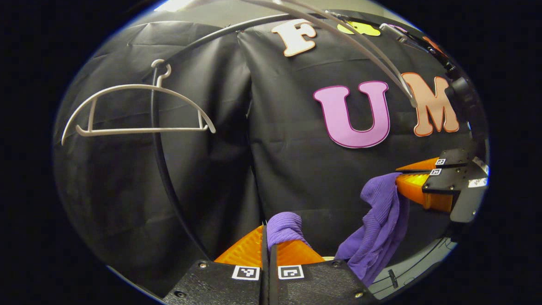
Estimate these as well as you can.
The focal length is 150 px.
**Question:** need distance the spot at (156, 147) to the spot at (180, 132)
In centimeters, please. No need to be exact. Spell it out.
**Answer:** twenty-three centimetres

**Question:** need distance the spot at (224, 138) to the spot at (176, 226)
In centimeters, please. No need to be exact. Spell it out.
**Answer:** forty centimetres

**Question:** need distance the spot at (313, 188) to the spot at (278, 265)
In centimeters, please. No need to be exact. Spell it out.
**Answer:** fifty-three centimetres

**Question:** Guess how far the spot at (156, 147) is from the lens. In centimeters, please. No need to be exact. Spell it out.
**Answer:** twenty centimetres

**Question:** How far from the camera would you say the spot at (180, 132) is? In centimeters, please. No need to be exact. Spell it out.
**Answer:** forty centimetres

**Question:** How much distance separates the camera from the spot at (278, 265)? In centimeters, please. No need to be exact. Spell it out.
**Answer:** seven centimetres

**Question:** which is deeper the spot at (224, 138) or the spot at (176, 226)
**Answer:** the spot at (224, 138)

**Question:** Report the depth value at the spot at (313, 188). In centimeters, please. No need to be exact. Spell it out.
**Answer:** fifty-six centimetres

